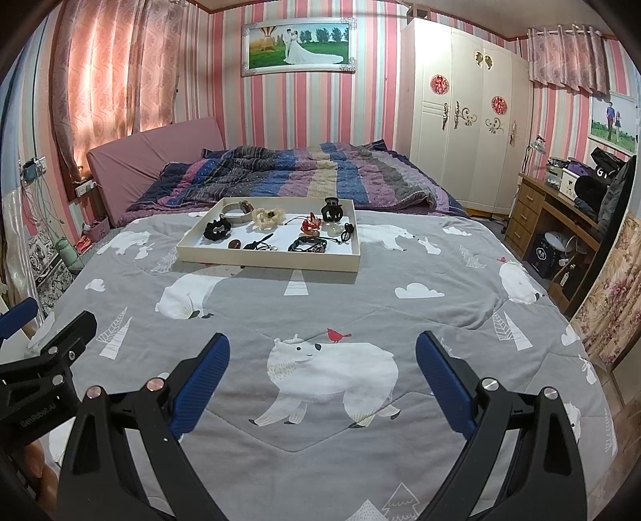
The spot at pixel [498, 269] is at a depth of 0.40 meters.
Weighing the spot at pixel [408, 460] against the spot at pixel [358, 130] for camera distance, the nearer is the spot at pixel [408, 460].
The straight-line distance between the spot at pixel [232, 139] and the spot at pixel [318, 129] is 1.10 meters.
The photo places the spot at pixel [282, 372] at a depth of 0.25 meters.
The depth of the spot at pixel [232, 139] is 2.71 meters.
